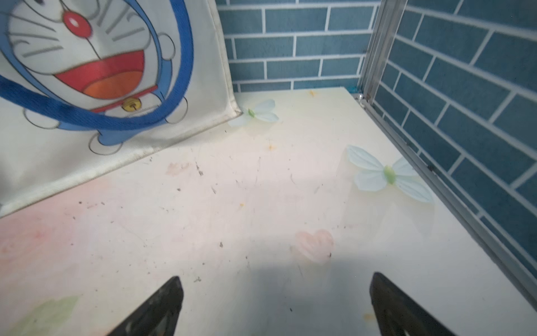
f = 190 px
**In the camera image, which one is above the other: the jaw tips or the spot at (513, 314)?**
The jaw tips appear above the spot at (513, 314) in the camera image.

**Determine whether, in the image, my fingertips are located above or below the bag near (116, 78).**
In the image, the fingertips are below the bag near (116, 78).

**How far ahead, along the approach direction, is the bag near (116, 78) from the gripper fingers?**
About 16.0cm, forward only.

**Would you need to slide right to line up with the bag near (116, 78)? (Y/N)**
N

